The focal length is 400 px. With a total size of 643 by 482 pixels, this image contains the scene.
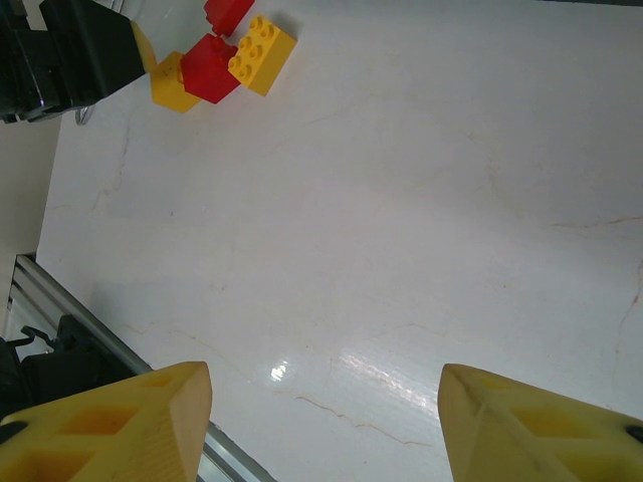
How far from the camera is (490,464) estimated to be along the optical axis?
68 mm

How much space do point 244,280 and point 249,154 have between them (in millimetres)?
100

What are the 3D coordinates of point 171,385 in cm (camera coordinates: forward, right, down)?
(7.8, -2.9, 2.9)

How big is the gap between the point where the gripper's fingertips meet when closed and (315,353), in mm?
175

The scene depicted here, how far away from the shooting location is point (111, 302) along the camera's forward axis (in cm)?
43.4

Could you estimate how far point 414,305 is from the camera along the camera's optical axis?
0.736ft

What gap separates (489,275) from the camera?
201mm

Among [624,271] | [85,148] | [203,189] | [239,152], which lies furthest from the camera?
[85,148]

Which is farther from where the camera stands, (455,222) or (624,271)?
(455,222)

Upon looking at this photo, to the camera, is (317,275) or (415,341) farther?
(317,275)

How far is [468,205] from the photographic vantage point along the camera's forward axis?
210 millimetres

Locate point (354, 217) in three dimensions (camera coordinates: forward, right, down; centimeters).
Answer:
(25.3, 2.2, -1.5)

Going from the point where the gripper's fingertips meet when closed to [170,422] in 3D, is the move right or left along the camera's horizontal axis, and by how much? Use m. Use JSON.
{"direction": "left", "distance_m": 0.028}

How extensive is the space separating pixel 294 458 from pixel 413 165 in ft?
0.687

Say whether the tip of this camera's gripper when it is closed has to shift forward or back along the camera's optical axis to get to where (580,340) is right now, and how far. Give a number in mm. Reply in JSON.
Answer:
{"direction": "forward", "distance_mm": 82}

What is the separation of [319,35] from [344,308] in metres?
0.192

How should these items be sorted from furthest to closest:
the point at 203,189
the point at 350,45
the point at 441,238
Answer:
the point at 203,189 → the point at 350,45 → the point at 441,238

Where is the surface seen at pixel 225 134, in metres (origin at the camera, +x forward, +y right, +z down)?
(0.335, -0.080, -0.091)

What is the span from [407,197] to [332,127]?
0.077 metres

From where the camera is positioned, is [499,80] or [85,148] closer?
[499,80]

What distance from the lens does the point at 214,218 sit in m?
0.336

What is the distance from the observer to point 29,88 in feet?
0.782

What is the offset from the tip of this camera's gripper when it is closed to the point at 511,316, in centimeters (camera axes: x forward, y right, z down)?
(10.0, 9.4, 0.4)

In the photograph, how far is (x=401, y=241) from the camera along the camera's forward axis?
0.232 m

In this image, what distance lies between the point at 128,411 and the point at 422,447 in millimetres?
191

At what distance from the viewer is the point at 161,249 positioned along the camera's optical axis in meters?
0.381

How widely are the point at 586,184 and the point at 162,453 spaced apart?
0.196 meters
